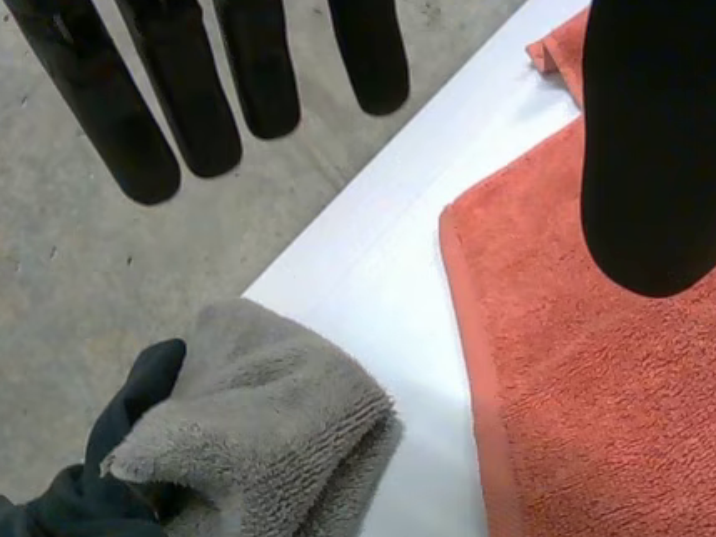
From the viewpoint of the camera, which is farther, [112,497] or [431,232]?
[431,232]

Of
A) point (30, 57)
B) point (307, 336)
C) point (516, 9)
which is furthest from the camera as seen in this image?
point (516, 9)

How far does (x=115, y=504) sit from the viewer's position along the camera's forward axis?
0.295 m

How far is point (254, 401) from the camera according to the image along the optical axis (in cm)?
30.4

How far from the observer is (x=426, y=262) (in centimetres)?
41.2

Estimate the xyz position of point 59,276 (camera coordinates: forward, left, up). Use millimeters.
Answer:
(578, 266, -7)

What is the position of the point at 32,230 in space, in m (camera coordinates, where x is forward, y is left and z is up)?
(0.564, 0.284, 0.033)

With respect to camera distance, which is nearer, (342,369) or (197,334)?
(342,369)

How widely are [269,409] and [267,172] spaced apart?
1.303 ft

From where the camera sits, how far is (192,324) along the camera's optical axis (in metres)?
0.453

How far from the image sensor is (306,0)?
2.146ft

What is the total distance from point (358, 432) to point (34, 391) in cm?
41.3

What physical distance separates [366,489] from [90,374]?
15.96 inches

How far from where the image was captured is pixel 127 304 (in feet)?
1.991

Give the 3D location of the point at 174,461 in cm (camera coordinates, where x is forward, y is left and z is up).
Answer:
(27.2, 7.6, -8.0)

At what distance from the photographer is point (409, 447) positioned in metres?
0.290

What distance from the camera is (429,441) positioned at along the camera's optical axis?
0.287 metres

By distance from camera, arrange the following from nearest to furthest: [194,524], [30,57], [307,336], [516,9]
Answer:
[194,524] → [307,336] → [30,57] → [516,9]

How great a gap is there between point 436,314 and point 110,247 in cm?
35.8

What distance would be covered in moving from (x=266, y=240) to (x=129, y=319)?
151mm

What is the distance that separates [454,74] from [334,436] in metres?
0.556

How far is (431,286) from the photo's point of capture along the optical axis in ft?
1.275
